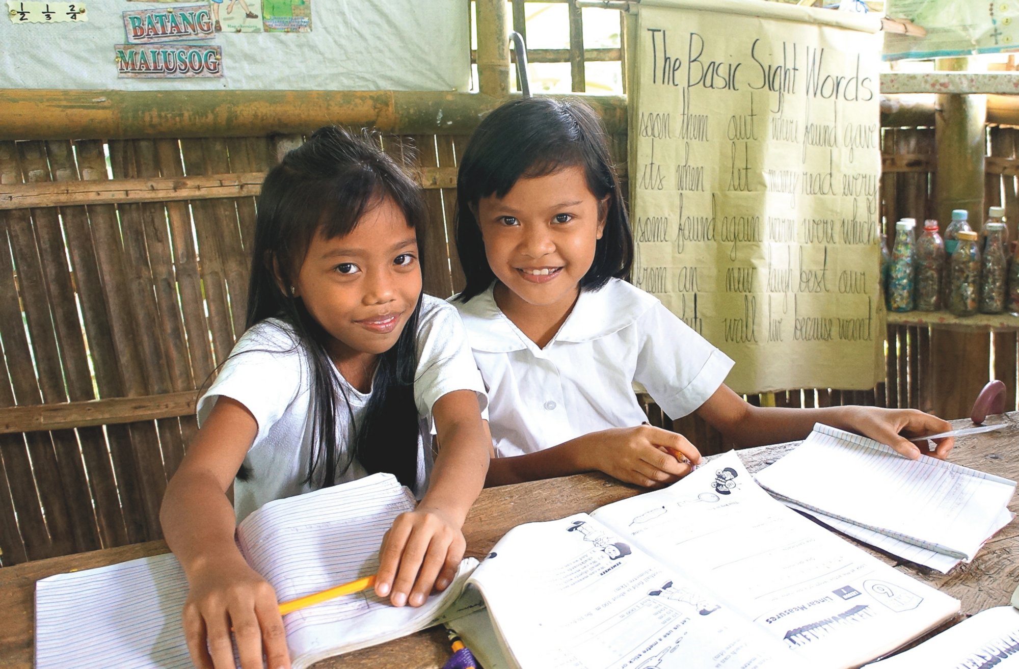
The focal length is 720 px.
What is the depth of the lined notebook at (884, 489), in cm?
98.5
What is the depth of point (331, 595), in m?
0.74
